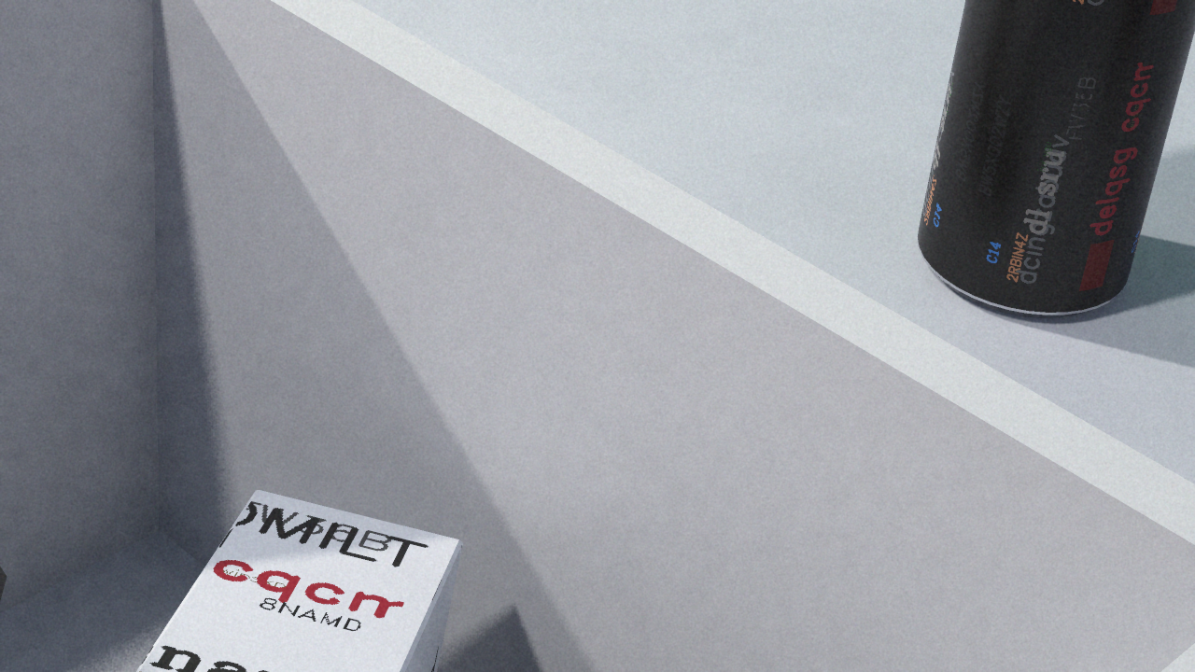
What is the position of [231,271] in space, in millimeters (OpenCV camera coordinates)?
(-82, -15, 543)

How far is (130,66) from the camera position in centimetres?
52.9

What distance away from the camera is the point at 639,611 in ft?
1.59

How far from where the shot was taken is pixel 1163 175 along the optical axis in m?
0.81

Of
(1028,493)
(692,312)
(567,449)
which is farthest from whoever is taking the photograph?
(567,449)

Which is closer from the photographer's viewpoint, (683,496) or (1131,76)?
(683,496)

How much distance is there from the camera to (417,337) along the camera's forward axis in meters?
0.50

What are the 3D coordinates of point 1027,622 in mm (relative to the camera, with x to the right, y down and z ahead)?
(73, 49, 411)

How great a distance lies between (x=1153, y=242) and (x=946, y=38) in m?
0.14

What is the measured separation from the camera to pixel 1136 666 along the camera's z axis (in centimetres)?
39.7

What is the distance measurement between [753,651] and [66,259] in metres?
0.18

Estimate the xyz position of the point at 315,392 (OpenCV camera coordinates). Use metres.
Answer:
(-0.063, 0.013, 0.538)

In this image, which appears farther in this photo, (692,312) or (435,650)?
(435,650)

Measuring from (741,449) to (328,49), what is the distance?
120 mm

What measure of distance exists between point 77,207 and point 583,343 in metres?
0.14

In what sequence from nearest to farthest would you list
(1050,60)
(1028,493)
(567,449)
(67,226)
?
(1028,493) < (567,449) < (67,226) < (1050,60)

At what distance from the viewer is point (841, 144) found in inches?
31.75

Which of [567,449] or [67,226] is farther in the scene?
[67,226]

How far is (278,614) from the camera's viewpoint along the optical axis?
45.5 cm

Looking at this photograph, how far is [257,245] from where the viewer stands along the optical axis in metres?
0.53

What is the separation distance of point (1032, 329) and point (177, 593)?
10.90 inches

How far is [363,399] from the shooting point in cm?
52.6

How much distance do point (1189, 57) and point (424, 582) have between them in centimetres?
49.7
